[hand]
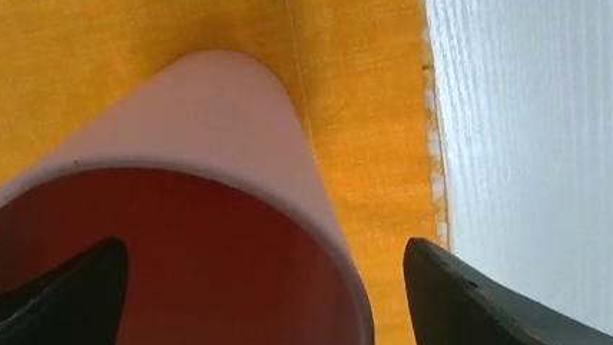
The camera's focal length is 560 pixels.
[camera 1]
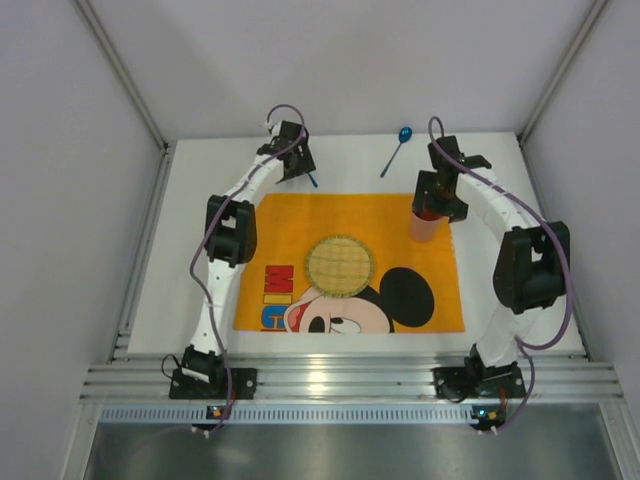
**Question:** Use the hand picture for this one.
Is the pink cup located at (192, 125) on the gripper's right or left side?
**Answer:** Left.

